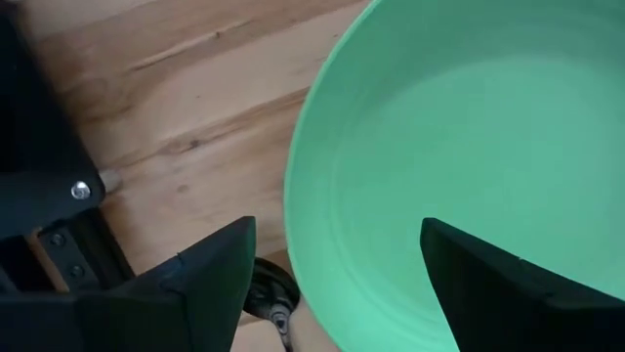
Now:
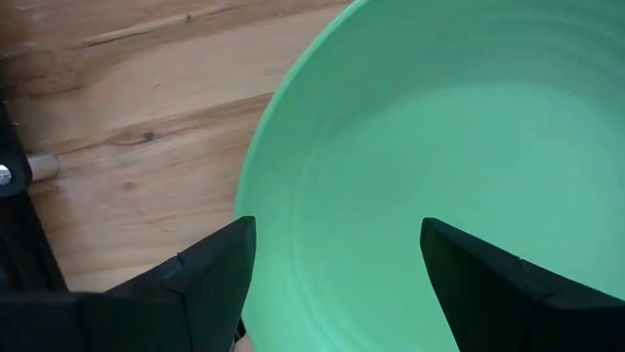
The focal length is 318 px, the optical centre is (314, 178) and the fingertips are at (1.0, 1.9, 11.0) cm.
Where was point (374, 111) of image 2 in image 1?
[393, 97]
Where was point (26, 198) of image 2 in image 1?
[97, 209]
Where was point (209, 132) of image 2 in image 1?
[247, 133]
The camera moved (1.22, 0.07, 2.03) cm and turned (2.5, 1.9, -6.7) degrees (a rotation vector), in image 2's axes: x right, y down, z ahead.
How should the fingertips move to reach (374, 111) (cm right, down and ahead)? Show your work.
In image 1: (393, 97)
Lens distortion: small
Without the rotation = (393, 97) rotated by (-2.5, -1.9, 6.7) degrees = (389, 121)
Shift in x = 389 - 374 = 15 px
Pixels from centre = 389 - 314 = 75 px
Depth = (focal length * move right - pixels from centre * move ahead) / shift = (318 * 1.22 - 75 * 2.03) / 15 = (387.96 - 152.25) / 15 = 235.71 / 15 = 15.7 cm
Right of the camera = (x - centre x) * depth / focal length = (374 - 314) * 15.7 / 318 = 3.0 cm
Down from the camera = (y - centre y) * depth / focal length = (111 - 178) * 15.7 / 318 = -3.3 cm
From the fingertips = (right, down, depth) - fingertips = (3.0, -3.3, 15.7) - (1.0, 1.9, 11.0) = (2.0, -5.2, 4.7) cm
Between the fingers? no
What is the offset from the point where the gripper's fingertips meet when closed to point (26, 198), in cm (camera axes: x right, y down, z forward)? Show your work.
In image 1: (97, 209)
Lens distortion: small
Without the rotation = (97, 209) rotated by (-2.5, -1.9, 6.7) degrees = (77, 197)
Shift in x = 77 - 26 = 51 px
Pixels from centre = 77 - 314 = -237 px
Depth = (focal length * move right - pixels from centre * move ahead) / shift = (318 * 1.22 - (-237) * 2.03) / 51 = (387.96 - (-481.11)) / 51 = 869.07 / 51 = 17.0 cm
Right of the camera ~ -15.6 cm
Down from the camera ~ 1.0 cm
From the fingertips = (right, down, depth) - fingertips = (-15.6, 1.0, 17.0) - (1.0, 1.9, 11.0) = (-16.6, -0.9, 6.0) cm
Between the fingers? no
